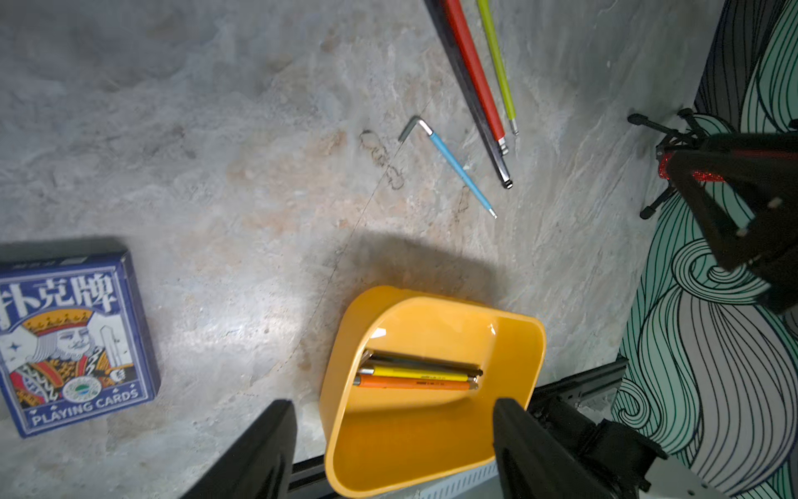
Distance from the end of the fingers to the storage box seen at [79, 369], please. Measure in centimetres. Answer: About 19 cm
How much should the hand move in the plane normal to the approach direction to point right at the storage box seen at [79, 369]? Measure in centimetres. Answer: Left 18 cm / down 4 cm
